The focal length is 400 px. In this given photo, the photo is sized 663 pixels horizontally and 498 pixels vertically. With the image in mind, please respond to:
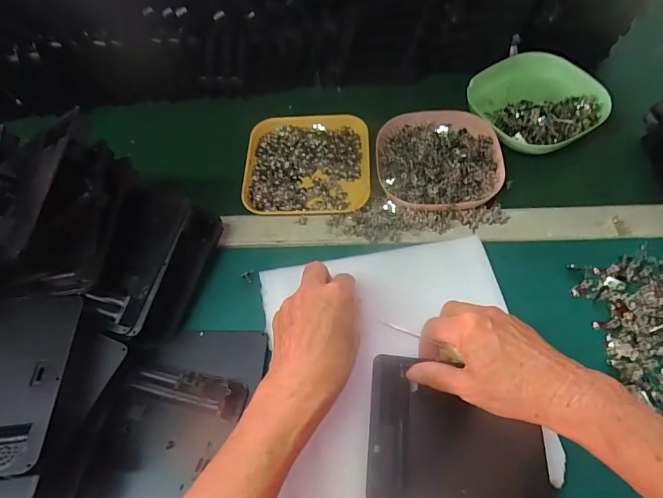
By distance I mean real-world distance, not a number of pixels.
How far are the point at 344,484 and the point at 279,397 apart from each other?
102 mm

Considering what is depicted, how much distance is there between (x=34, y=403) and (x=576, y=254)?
1.578ft

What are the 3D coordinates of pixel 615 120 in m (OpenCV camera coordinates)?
(0.339, -0.154, 0.483)

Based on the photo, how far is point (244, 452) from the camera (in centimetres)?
26.4

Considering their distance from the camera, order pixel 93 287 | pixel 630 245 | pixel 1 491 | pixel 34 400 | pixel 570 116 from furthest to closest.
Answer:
pixel 570 116 > pixel 630 245 > pixel 93 287 > pixel 34 400 > pixel 1 491

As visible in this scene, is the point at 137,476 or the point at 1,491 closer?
the point at 1,491

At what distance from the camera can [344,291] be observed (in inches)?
12.41

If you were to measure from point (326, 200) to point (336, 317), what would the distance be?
19.1 cm

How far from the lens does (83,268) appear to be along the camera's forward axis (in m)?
0.33

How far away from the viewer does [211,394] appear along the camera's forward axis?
1.112 feet

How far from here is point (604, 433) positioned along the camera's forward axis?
0.23 metres

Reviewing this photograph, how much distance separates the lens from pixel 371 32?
503 mm

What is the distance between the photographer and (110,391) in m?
0.34

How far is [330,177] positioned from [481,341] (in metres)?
0.27

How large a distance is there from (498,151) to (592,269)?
0.520 ft

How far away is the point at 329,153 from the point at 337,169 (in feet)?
0.08

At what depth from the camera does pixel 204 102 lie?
56.3 centimetres

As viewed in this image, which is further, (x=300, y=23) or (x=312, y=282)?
(x=300, y=23)

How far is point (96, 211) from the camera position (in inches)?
13.27

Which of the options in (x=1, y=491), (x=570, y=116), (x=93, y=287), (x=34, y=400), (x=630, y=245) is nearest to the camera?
(x=1, y=491)

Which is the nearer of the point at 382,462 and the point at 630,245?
the point at 382,462

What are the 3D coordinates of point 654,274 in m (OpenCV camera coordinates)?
(0.306, 0.024, 0.382)

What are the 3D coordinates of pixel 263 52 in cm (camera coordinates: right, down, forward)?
(-8.4, -24.3, 50.0)
